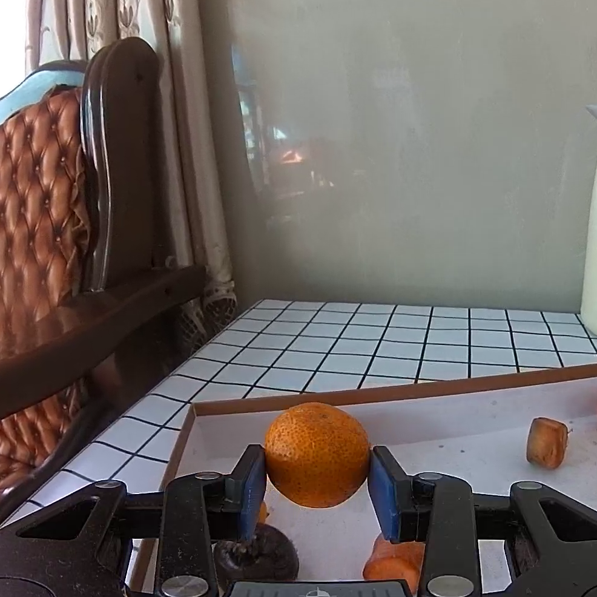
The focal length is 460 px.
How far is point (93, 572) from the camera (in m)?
0.060
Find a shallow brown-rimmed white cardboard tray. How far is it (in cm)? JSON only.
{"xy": [471, 438], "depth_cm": 30.6}
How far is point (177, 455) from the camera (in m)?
0.251
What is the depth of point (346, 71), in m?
0.525
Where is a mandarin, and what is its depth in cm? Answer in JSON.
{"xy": [316, 449], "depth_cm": 14.2}
